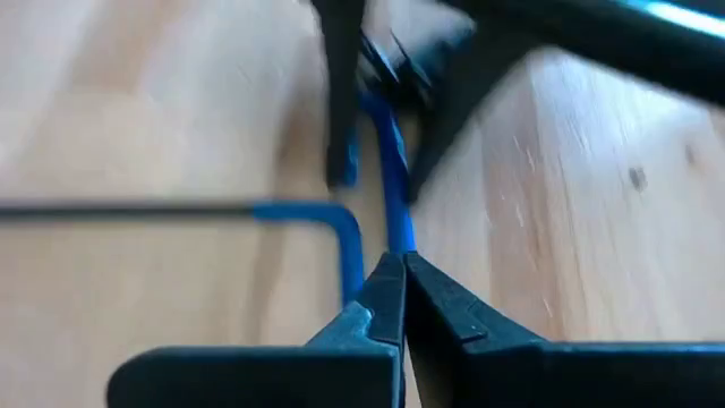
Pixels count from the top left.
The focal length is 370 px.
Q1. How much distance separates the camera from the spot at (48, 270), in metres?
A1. The spot at (48, 270) sits about 0.119 m away.

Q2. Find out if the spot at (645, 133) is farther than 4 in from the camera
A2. yes

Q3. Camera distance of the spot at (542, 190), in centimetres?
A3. About 16.2 cm.

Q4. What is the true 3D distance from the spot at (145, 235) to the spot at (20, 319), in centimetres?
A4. Approximately 4.1 cm.

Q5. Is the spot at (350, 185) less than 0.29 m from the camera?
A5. yes

